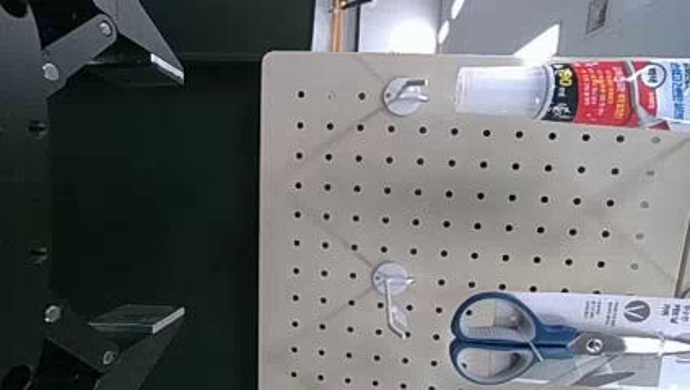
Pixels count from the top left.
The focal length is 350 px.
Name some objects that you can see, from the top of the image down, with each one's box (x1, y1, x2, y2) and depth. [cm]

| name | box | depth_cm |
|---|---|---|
| beige pegboard | [260, 52, 690, 390] | 33.5 |
| white metal hook | [384, 78, 430, 115] | 32.3 |
| white metal hook | [373, 262, 415, 340] | 34.3 |
| blue-handled scissors | [451, 292, 690, 385] | 31.2 |

